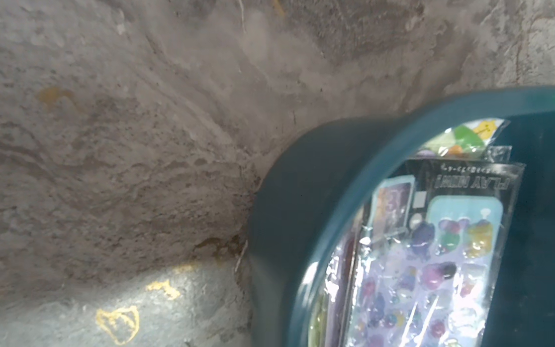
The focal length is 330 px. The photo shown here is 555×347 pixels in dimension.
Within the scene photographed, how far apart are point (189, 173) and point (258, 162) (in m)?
0.026

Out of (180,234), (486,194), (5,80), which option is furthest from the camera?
(486,194)

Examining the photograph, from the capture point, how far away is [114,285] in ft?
0.386

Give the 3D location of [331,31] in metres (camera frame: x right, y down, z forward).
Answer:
(0.021, -0.051, 0.131)

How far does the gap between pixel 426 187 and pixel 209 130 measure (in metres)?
0.087

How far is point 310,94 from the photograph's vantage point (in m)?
0.133

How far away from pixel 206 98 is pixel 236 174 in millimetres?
28

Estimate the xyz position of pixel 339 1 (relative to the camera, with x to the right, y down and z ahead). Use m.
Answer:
(0.024, -0.061, 0.130)

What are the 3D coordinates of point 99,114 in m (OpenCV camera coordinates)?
(-0.055, -0.017, 0.107)

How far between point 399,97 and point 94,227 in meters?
0.130

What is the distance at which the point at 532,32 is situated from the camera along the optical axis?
17.4cm

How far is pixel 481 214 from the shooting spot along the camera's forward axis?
0.145 metres

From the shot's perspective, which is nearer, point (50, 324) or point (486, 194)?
point (50, 324)

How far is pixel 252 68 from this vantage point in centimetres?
12.2

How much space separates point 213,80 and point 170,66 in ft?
0.047

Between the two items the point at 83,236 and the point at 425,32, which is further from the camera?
the point at 425,32

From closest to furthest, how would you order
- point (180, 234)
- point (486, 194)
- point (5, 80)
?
point (5, 80)
point (180, 234)
point (486, 194)

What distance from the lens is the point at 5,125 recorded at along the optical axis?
9.9 centimetres

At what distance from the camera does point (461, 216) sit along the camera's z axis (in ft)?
0.461

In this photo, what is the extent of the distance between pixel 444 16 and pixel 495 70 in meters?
0.044

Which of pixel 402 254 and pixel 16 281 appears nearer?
pixel 16 281

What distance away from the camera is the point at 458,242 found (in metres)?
0.143

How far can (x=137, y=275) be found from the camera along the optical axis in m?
0.120
